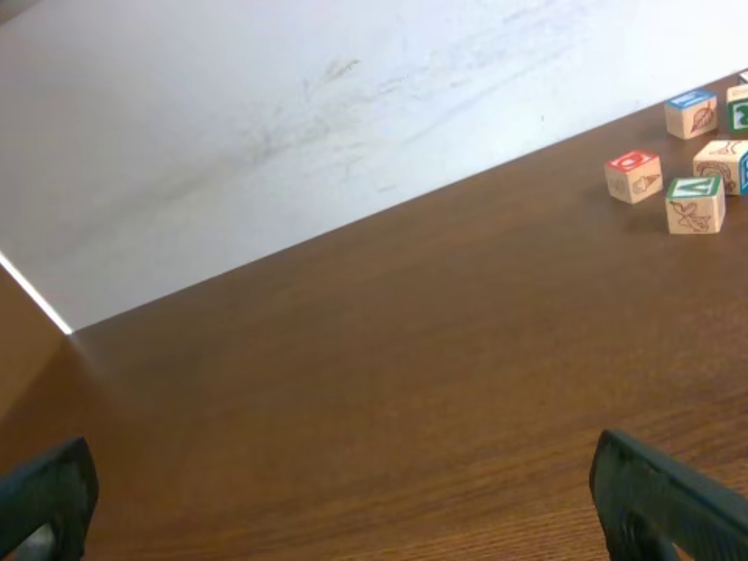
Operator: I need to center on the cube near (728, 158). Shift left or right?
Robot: From what I can see, right.
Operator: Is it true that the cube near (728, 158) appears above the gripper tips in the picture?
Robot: Yes.
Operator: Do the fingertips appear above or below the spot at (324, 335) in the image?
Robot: The fingertips appear below the spot at (324, 335) in the image.
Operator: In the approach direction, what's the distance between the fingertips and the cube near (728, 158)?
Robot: Something like 11.6 in.
